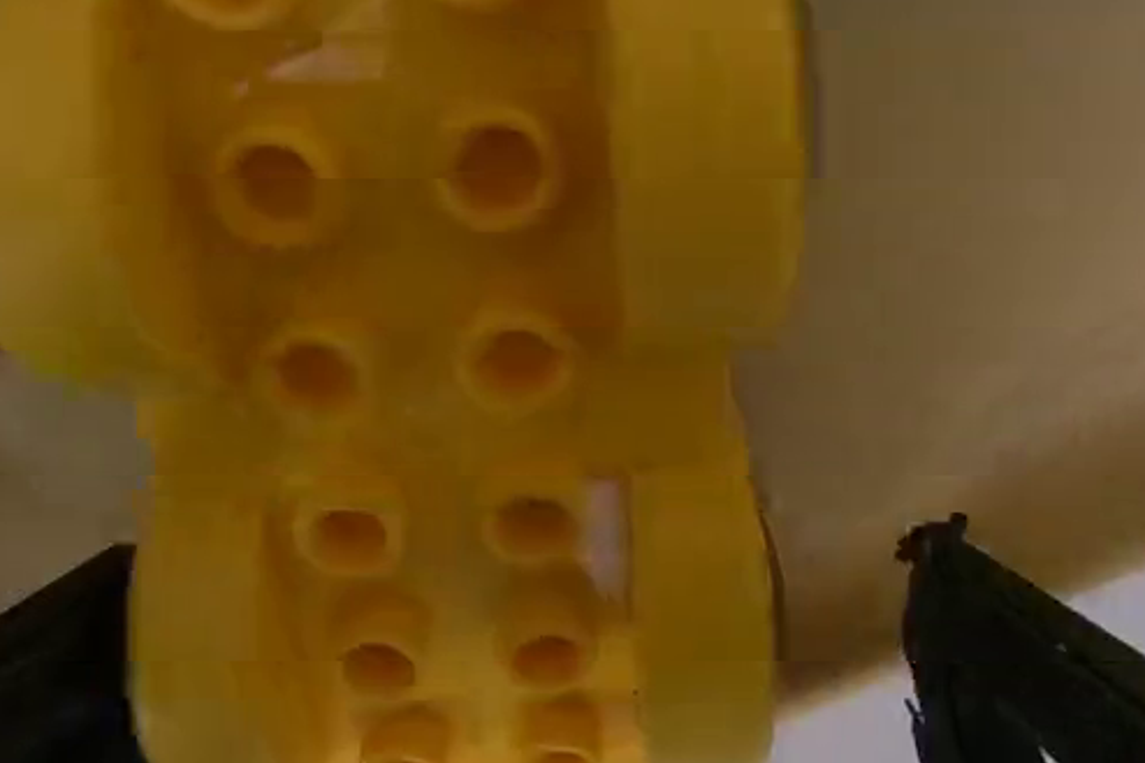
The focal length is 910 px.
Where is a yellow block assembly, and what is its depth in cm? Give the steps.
Pixel: (372, 137)
Endpoints: (8, 346), (789, 279)
Span in pixels = √((789 − 8)² + (346 − 279)²) = 784 px
Physical span ≈ 5.3 cm
Depth = focal length × physical span ÷ span in pixels = 910 × 5.3 ÷ 784 = 6.2 cm
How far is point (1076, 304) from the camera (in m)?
0.10
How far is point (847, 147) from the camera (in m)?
0.09
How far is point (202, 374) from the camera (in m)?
0.07
